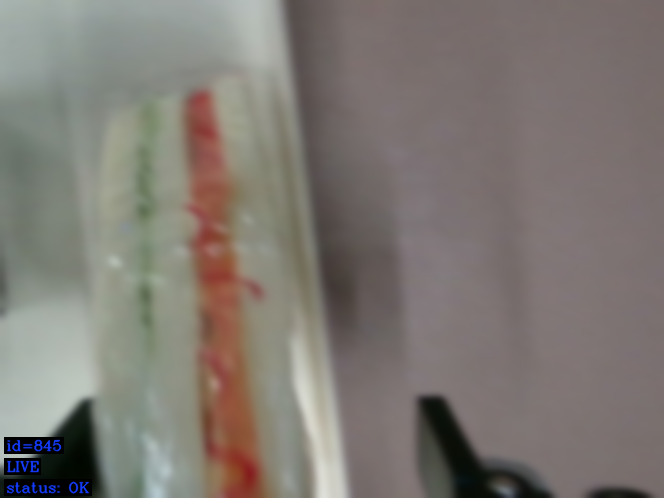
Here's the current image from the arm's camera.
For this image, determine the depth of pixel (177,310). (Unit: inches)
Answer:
~5.0 inches
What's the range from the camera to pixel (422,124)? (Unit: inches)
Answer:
~8.2 inches
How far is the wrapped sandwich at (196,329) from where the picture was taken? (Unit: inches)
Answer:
~5.0 inches
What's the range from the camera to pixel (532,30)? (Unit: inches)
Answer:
~8.1 inches
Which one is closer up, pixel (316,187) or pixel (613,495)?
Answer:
pixel (613,495)
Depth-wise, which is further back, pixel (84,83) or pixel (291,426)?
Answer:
pixel (84,83)
